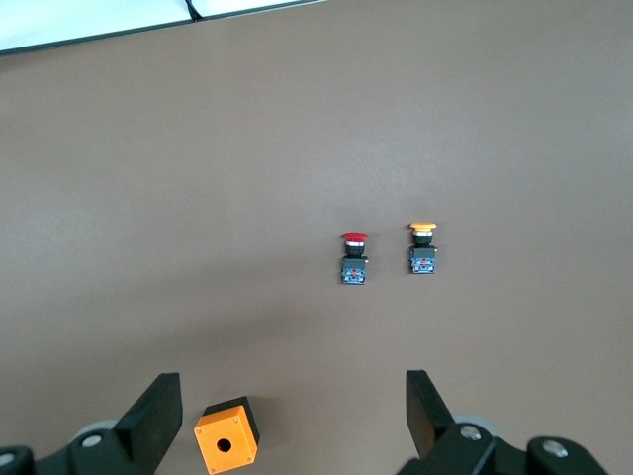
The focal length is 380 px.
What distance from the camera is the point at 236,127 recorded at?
59.4cm

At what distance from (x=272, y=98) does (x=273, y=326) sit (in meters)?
0.359

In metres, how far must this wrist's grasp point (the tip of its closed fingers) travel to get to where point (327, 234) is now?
0.448

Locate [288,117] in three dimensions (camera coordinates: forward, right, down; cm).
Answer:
(59.2, -4.7, -18.9)

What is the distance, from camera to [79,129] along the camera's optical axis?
59.7cm

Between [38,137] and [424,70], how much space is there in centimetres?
61.4

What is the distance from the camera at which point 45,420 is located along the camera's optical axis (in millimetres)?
633

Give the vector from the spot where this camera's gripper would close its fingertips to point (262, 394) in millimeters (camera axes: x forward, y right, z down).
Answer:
(463, -82, 195)

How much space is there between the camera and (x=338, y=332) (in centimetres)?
61.8

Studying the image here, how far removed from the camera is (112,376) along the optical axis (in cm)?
62.6

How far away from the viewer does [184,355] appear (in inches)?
24.52

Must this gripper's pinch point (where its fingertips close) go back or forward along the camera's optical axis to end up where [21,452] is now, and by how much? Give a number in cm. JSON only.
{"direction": "back", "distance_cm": 6.5}

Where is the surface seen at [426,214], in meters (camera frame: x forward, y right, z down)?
(0.602, 0.170, -0.039)

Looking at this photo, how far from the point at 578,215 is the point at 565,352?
22.4cm

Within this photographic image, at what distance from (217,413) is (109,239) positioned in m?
0.324

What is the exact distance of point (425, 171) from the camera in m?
0.597

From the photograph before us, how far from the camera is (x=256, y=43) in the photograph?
58.4 centimetres

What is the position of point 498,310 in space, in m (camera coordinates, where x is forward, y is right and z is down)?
(0.613, 0.290, 0.115)

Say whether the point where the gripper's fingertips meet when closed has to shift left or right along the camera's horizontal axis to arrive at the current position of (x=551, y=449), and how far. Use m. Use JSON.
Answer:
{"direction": "right", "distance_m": 0.069}

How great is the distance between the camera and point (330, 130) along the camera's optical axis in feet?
1.947

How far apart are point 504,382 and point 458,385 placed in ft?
0.251

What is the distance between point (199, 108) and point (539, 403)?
726 millimetres
